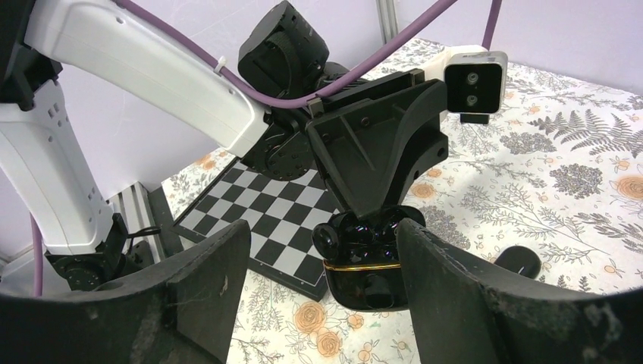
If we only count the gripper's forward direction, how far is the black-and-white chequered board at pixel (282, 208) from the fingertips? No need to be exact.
22 cm from the fingertips.
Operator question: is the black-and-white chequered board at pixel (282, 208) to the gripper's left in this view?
Yes.
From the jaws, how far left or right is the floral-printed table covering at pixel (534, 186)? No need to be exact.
28 cm to the right, more or less.
